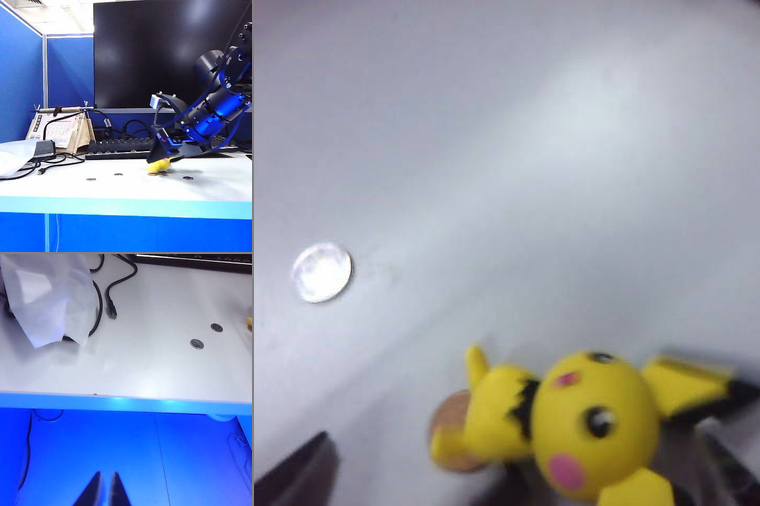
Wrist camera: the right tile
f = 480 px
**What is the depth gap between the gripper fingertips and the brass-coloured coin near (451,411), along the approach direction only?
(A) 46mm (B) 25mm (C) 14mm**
B

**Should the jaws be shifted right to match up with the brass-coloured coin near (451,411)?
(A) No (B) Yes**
A

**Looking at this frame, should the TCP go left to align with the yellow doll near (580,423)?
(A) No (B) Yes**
A

